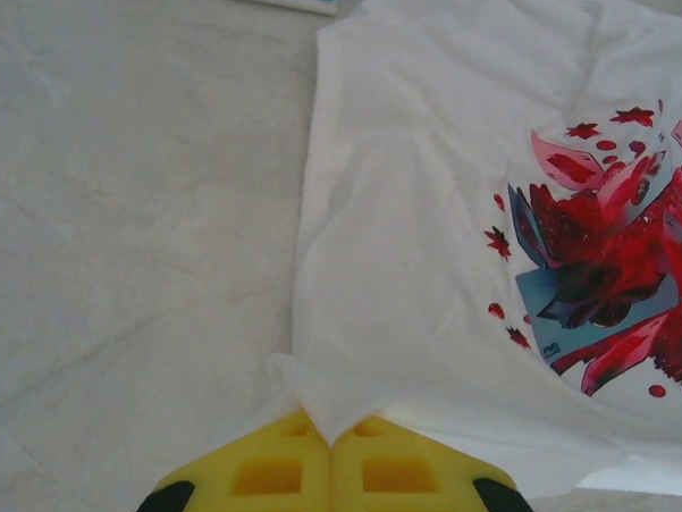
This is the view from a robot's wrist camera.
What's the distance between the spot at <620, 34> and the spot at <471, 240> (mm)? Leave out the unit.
195

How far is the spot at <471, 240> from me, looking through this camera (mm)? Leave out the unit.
302

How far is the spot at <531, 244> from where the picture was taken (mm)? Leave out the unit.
304

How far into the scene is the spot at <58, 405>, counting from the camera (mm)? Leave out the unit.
264

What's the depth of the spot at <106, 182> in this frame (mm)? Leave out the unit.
284

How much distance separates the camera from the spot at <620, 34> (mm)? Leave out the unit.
333

